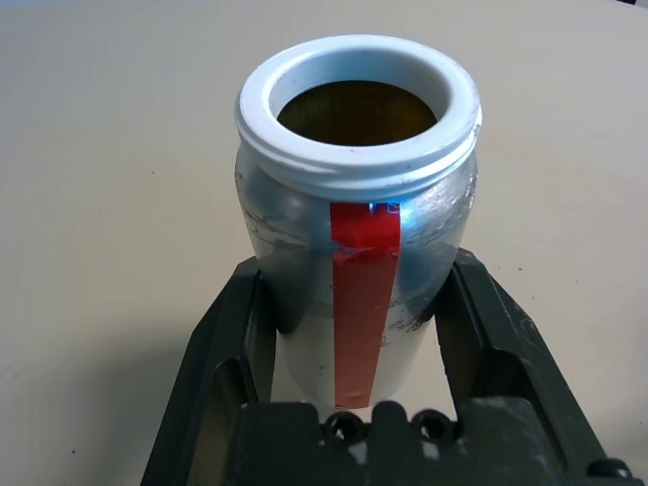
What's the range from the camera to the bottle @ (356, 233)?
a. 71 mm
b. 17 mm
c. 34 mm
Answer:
a
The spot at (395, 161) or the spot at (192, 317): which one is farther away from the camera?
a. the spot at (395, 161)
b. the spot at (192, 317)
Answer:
b
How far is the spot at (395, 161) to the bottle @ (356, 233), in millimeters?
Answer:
14 mm
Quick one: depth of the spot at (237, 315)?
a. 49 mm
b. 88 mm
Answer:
b
